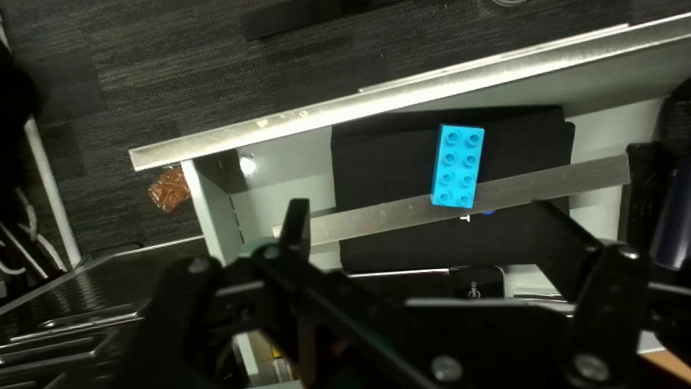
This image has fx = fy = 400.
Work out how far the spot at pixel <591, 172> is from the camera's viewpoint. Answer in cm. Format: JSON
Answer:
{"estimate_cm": 33.7}
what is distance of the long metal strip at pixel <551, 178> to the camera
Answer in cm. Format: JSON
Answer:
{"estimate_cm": 34.1}
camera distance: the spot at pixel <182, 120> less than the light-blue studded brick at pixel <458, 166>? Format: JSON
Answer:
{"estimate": false}
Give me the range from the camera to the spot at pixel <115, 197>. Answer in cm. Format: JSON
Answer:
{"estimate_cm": 123.9}
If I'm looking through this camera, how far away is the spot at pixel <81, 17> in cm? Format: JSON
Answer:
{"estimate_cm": 115.4}
